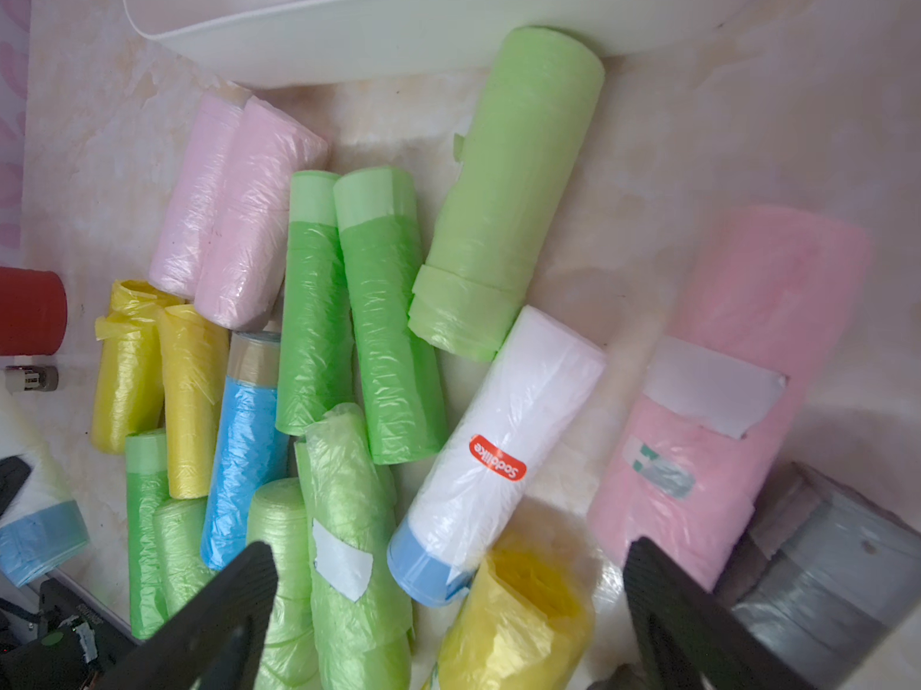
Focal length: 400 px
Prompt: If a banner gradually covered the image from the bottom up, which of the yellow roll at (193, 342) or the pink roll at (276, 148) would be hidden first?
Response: the yellow roll

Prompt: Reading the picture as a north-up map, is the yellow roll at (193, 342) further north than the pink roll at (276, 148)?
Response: no

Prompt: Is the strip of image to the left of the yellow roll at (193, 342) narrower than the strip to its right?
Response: yes

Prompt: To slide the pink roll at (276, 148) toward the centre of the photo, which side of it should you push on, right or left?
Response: left

